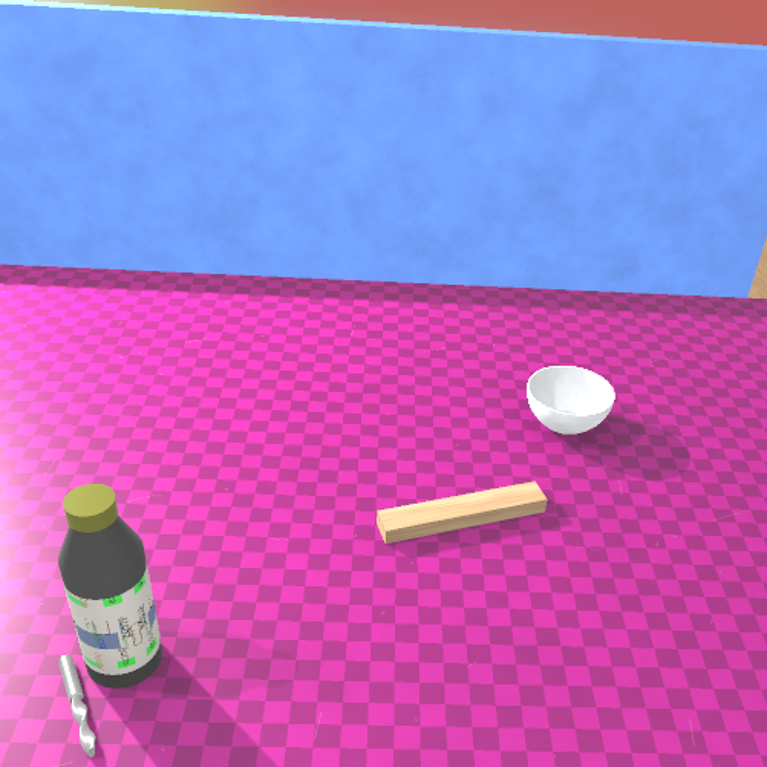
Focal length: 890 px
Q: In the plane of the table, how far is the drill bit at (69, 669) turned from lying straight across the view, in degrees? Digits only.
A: 64
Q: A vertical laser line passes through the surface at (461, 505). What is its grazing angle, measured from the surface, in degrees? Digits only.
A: 90
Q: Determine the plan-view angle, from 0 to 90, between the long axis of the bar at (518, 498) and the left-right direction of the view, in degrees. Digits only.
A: 17
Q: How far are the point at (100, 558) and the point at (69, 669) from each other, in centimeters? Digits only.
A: 12
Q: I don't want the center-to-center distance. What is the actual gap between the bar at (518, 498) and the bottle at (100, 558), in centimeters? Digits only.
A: 19
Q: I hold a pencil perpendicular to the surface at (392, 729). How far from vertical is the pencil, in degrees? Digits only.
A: 0
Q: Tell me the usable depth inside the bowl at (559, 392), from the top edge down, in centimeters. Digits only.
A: 4
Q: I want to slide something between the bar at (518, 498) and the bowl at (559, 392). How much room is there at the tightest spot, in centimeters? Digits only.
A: 7
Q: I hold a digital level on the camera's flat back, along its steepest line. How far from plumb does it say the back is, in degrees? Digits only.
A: 34
